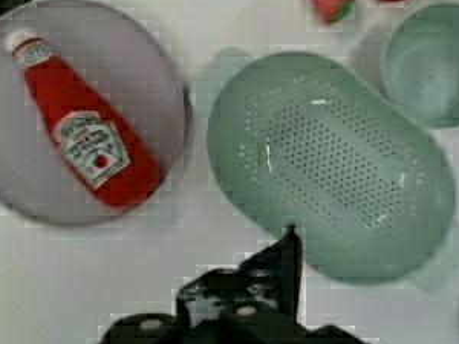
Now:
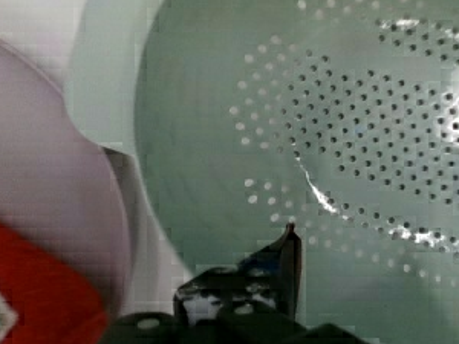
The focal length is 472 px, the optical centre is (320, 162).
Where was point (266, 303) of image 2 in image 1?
on the gripper
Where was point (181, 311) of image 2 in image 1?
on the gripper
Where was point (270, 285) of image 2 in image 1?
on the gripper
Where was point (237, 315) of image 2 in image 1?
on the gripper
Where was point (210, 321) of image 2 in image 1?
on the gripper
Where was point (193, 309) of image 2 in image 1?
on the gripper
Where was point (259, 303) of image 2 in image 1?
on the gripper
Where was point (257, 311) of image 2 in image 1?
on the gripper
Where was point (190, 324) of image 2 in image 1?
on the gripper
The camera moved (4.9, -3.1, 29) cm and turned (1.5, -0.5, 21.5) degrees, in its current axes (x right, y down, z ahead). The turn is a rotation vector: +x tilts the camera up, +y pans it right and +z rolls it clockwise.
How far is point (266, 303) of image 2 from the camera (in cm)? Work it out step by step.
In image 1: it moves with the camera, so can't triangulate
Depth by eye: about 10.5 cm
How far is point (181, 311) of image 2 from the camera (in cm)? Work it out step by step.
In image 1: it moves with the camera, so can't triangulate
Depth by eye: about 10.3 cm
